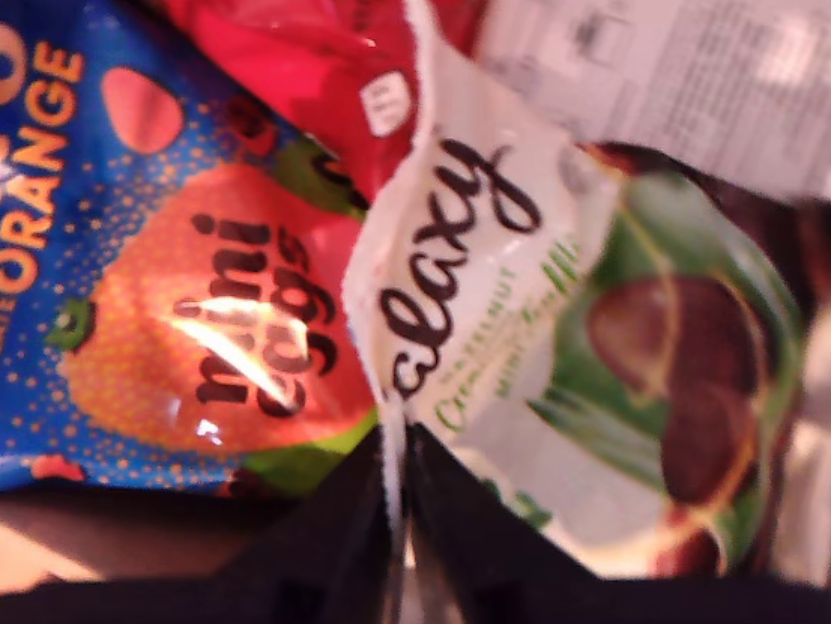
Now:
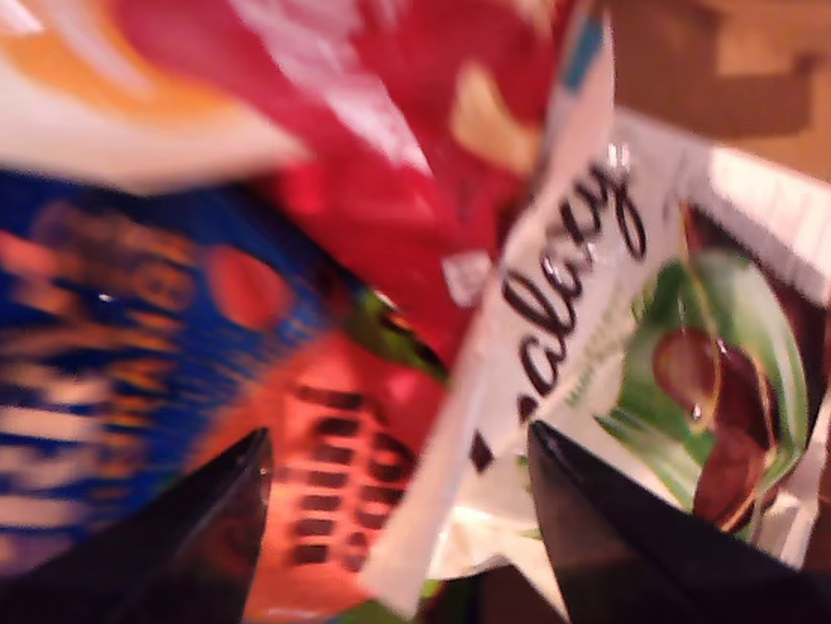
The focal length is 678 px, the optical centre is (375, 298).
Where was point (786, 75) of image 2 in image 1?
out of view
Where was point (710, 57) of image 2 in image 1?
out of view
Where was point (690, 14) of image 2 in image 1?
out of view
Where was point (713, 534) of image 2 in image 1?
on the gripper
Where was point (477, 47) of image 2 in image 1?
out of view
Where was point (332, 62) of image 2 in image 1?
out of view
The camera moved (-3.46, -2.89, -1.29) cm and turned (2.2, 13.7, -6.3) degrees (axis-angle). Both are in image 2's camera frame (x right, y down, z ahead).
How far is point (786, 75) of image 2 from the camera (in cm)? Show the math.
Match in image 1: out of view, so can't triangulate
Depth by eye ~ 19.5 cm
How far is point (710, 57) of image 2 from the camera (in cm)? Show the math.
Match in image 1: out of view, so can't triangulate
Depth by eye ~ 19.4 cm
